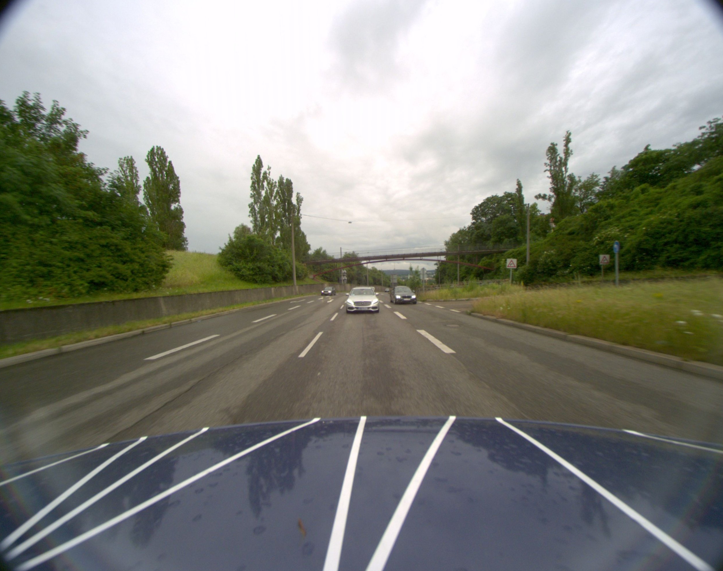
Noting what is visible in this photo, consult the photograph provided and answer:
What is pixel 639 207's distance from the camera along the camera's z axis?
2898 cm

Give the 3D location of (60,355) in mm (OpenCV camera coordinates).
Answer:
(-7925, 1848, 7021)

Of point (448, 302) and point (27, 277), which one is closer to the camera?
point (27, 277)

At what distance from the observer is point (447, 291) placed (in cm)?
2367

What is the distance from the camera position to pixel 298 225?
50.7 meters

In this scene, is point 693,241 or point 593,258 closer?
point 693,241

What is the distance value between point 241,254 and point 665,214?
38.1 metres

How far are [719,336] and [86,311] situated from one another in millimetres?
16299

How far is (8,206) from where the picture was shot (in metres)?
9.11

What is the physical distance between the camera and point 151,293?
45.0 feet

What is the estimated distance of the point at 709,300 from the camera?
19.9 feet

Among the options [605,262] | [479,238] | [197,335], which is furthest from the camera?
[479,238]

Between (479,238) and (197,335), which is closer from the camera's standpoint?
(197,335)

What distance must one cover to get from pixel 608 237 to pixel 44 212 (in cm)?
4014

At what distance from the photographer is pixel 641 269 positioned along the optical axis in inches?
892

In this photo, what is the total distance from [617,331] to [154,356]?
1052cm

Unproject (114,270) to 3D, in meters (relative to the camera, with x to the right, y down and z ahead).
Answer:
(-11.03, -0.69, 11.85)

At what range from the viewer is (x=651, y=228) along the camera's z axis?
2163cm

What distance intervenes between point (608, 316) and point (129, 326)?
15.4 m

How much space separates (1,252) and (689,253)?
37839mm

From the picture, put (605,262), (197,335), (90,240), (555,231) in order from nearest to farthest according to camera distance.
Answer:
(197,335), (90,240), (605,262), (555,231)

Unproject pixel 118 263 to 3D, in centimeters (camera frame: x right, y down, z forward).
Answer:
(-1164, -105, 1273)

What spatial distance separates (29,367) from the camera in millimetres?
6307
